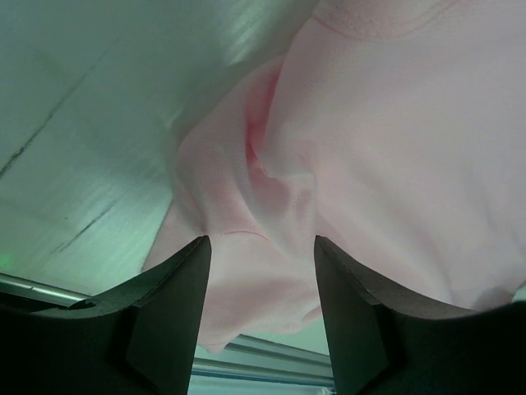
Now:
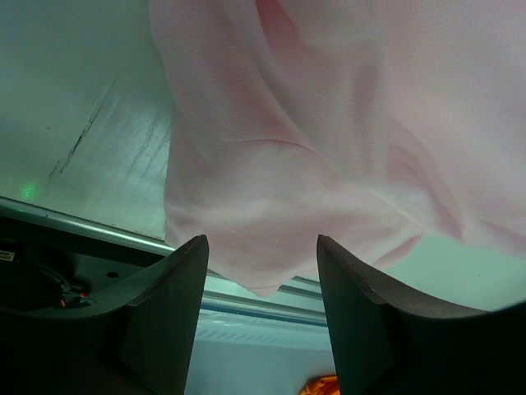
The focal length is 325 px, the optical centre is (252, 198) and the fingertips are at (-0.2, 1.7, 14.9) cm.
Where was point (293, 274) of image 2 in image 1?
[239, 332]
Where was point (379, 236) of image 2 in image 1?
[307, 297]
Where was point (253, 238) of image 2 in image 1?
[212, 303]
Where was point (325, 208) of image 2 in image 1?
[269, 277]
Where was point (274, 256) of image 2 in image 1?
[226, 316]
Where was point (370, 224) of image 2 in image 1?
[301, 287]
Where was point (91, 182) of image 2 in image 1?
[82, 259]
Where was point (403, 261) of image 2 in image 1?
[315, 322]
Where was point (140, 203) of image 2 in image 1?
[118, 277]
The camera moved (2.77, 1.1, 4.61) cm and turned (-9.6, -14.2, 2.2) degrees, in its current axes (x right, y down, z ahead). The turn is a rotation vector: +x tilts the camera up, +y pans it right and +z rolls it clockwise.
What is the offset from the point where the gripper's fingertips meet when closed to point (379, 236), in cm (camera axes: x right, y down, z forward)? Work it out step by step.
Same point in image 1: (307, 297)
Lens distortion: small, but the parallax is too slight for a reliable depth
Depth ≈ 18.7 cm
Right of the camera ≈ 7.5 cm
Down from the camera ≈ 2.2 cm
Offset = (right, down, depth) - fingertips = (7.5, 2.2, 18.7) - (-0.2, 1.7, 14.9) = (7.7, 0.5, 3.8) cm
Would the fingertips close on that exact spot? no
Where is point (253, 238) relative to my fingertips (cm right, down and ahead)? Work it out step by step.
Same point in image 1: (212, 303)
Lens distortion: small
Corrected for the turn = (212, 303) rotated by (9.6, 14.2, -2.2) degrees = (296, 245)
Parallax in x = 296 - 253 = 43 px
Pixels from centre = 296 - 252 = 44 px
Depth = (focal length × move right - pixels from centre × move ahead) / parallax = (325 × 2.77 - 44 × 4.61) / 43 = (900.25 - 202.84) / 43 = 697.41 / 43 = 16.2 cm
Right of the camera = (x - centre x) × depth / focal length = (253 - 252) × 16.2 / 325 = 0.0 cm
Down from the camera = (y - centre y) × depth / focal length = (238 - 198) × 16.2 / 325 = 2.0 cm
Offset = (right, down, depth) - fingertips = (0.0, 2.0, 16.2) - (-0.2, 1.7, 14.9) = (0.2, 0.3, 1.3) cm
Would the fingertips close on that exact spot? maybe
